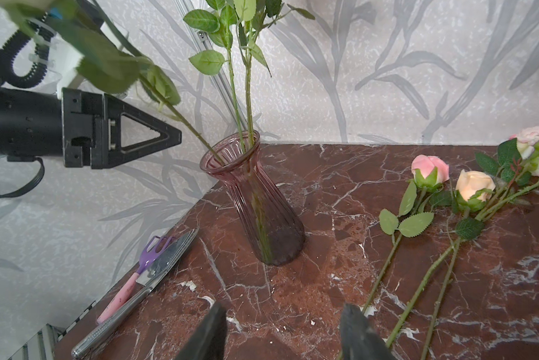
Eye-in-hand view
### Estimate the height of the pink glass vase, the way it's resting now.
approx. 8.3in

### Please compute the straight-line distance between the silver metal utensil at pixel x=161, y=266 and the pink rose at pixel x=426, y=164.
approx. 22.3in

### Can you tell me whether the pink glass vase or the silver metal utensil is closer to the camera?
the pink glass vase

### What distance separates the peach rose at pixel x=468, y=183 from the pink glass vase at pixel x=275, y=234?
approx. 12.1in

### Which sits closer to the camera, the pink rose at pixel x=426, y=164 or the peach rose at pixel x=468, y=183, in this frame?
the peach rose

